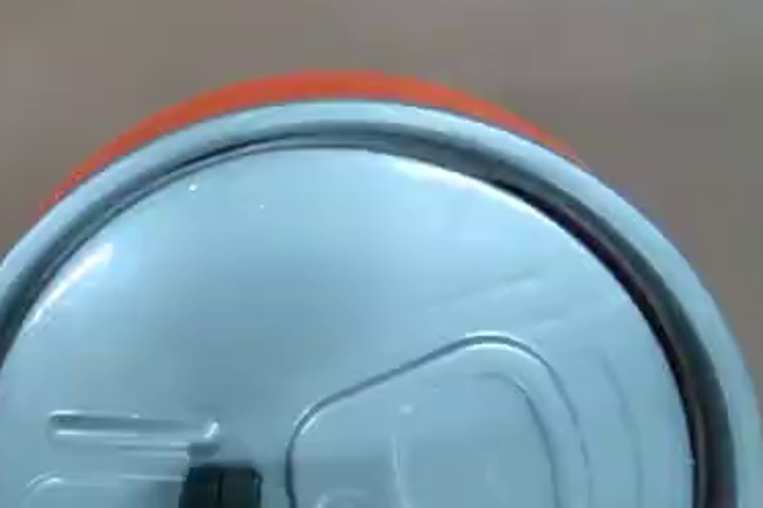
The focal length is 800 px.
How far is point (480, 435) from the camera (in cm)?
15.4
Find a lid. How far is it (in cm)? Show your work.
Location: (353, 318)
Opposite edges: (5, 339), (687, 438)
Span in the image = √((687 - 5)² + (438 - 339)²) = 689 px
Real span ≈ 13.5 cm
Depth = focal length · real span / span in the image = 800 · 13.5 / 689 = 15.7 cm
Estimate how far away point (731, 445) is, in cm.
15.3
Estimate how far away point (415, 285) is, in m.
0.15
